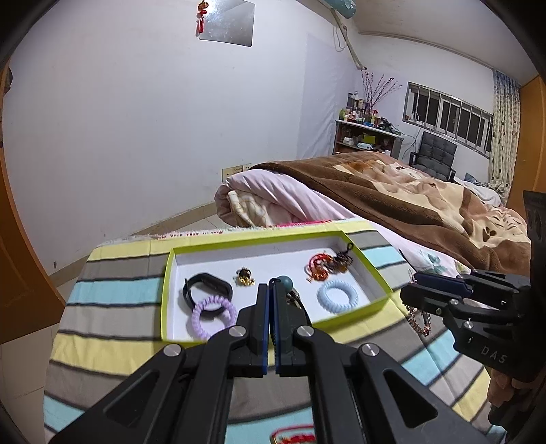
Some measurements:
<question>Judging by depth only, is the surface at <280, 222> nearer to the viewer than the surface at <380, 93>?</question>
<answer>Yes.</answer>
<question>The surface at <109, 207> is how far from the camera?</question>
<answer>0.877 metres.</answer>
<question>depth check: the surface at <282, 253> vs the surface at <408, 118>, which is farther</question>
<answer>The surface at <408, 118>.</answer>
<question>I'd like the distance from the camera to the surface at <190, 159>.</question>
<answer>1.131 metres.</answer>
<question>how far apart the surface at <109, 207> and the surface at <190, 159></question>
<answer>0.554 metres.</answer>
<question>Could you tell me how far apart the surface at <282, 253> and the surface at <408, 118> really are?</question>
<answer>2.550 metres.</answer>
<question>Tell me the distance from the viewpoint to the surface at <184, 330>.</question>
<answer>0.209 metres.</answer>
